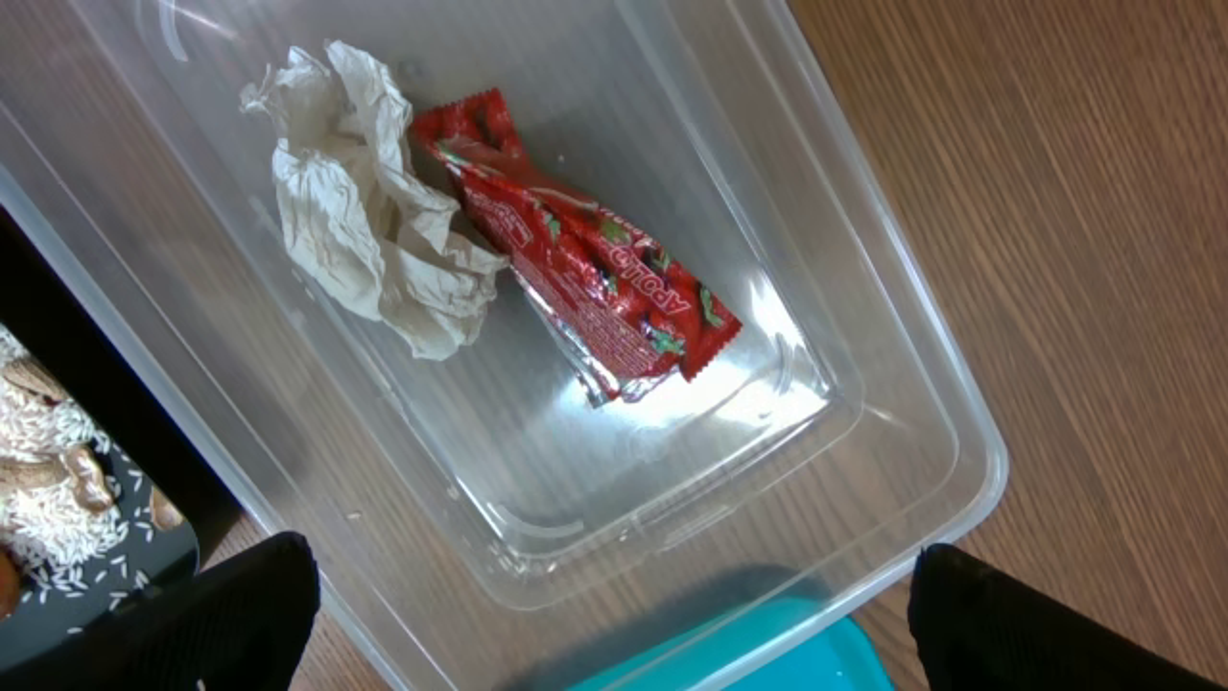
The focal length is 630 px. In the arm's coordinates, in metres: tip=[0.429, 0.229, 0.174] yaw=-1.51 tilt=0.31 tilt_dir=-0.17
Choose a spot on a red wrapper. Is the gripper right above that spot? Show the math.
Red wrapper: pixel (641, 325)
Going straight down, the gripper lands at: (586, 371)
Offset right in the picture ≈ 0.019 m
Offset up in the picture ≈ 0.021 m
Picture right, in the arm's axes = (cos(yaw), sin(yaw)) = (cos(-1.51), sin(-1.51)) = (0.061, -0.998)
Picture up, in the arm's axes = (-sin(yaw), cos(yaw)) = (0.998, 0.061)
Move = offset right * picture right + offset up * picture up = 0.019 * (0.061, -0.998) + 0.021 * (0.998, 0.061) = (0.022, -0.018) m
Goal = tip + move = (0.429, 0.229) + (0.022, -0.018) = (0.451, 0.211) m
Length of the move = sqrt(0.022^2 + (-0.018)^2) = 0.028 m
Lined up (within 0.02 m)? 0.028 >= 0.02, so no
